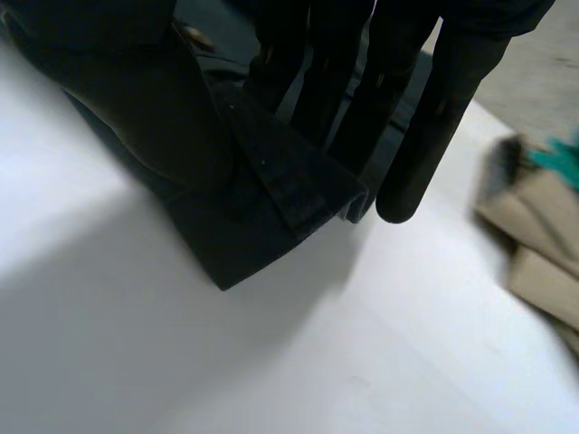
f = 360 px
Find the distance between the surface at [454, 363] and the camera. 16.5 cm
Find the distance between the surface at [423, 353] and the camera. 16.0 cm
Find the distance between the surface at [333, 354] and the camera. 13.6 cm
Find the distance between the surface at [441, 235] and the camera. 23.4 cm
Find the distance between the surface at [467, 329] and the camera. 18.5 cm
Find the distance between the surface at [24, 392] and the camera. 8.6 cm
